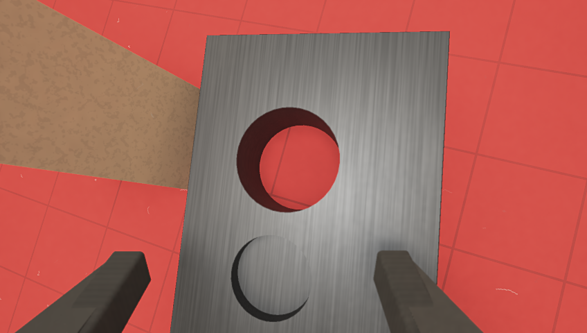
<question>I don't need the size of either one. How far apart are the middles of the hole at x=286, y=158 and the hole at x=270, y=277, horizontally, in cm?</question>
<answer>4.7 cm</answer>
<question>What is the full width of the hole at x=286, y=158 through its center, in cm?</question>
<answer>4.3 cm</answer>
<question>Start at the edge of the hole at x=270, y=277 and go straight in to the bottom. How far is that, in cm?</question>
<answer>0.7 cm</answer>
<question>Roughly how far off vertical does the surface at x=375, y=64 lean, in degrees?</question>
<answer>90°</answer>
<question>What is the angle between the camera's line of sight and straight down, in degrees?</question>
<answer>13°</answer>
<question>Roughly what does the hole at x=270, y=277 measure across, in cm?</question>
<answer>3.3 cm</answer>
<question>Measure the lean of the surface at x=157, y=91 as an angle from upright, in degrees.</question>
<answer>17°</answer>
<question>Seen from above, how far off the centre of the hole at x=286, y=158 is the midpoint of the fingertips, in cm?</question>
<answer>3.8 cm</answer>
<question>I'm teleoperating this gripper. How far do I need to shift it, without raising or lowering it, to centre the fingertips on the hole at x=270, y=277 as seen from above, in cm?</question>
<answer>0.9 cm</answer>
